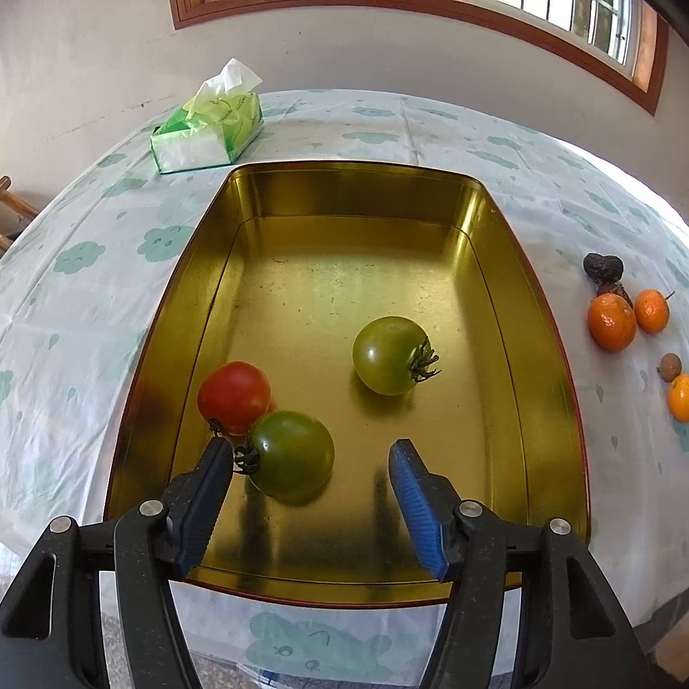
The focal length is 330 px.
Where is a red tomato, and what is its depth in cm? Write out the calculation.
Position in the image: (235, 396)
Opposite edges: (209, 423), (260, 370)
Apparent size = √((260 − 209)² + (423 − 370)²) = 74 px
Real size ≈ 3.2 cm
Distance from the camera = focal length × real size ÷ apparent size = 330 × 3.2 ÷ 74 = 14.3 cm
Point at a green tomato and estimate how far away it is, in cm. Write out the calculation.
Position in the image: (394, 355)
Opposite edges: (357, 373), (427, 337)
Apparent size = √((427 − 357)² + (373 − 337)²) = 79 px
Real size ≈ 3.5 cm
Distance from the camera = focal length × real size ÷ apparent size = 330 × 3.5 ÷ 79 = 14.6 cm
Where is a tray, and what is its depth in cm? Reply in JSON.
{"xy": [297, 254], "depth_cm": 21.0}
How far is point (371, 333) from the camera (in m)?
0.141
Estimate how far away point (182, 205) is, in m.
0.258
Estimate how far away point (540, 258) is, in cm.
20.9
